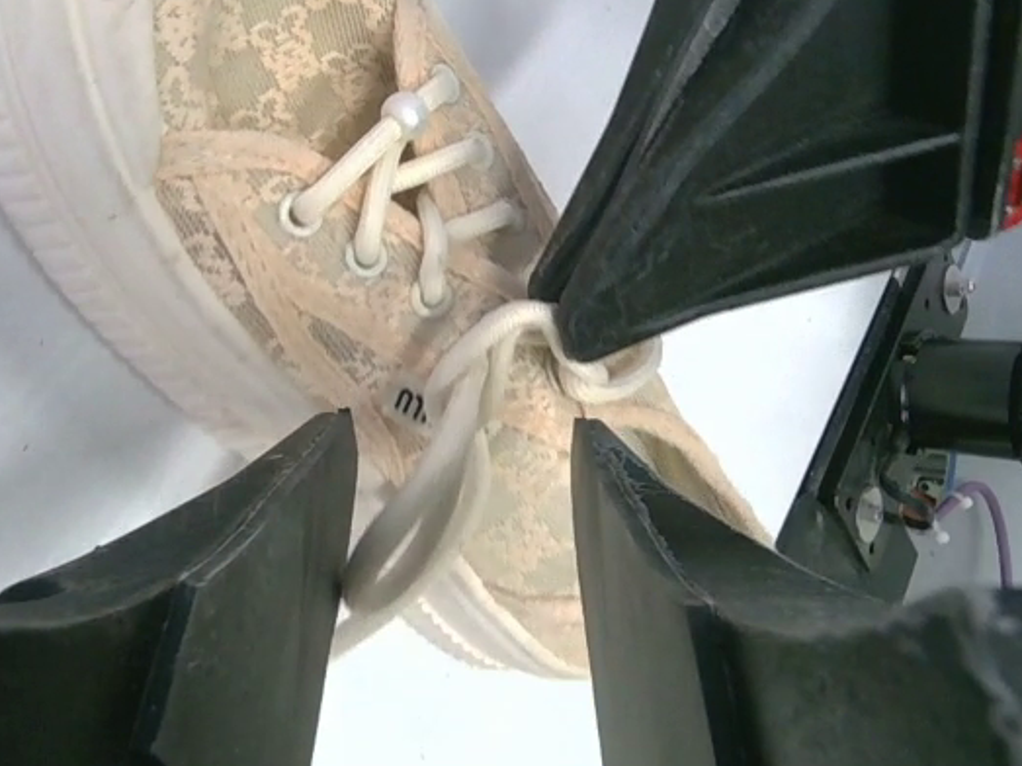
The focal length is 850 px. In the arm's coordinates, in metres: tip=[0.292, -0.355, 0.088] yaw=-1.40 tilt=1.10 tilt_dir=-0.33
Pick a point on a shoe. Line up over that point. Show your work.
Shoe: at (264, 184)
Going straight down, the gripper lands at: (445, 428)
Gap right in the image ≈ -0.023 m
Gap up in the image ≈ 0.045 m
Image right, in the arm's axes = (cos(yaw), sin(yaw)) = (cos(-1.40), sin(-1.40)) = (0.170, -0.985)
Image up, in the arm's axes = (-sin(yaw), cos(yaw)) = (0.985, 0.170)
Move = gap right × image right + gap up × image up = -0.023 × (0.170, -0.985) + 0.045 × (0.985, 0.170) = (0.040, 0.030) m
Goal = tip + move = (0.292, -0.355) + (0.040, 0.030) = (0.332, -0.325) m
Distance to move = √(0.040² + 0.030²) = 0.050 m
Lined up already (within 0.02 m)? 0.050 ≥ 0.02, so no
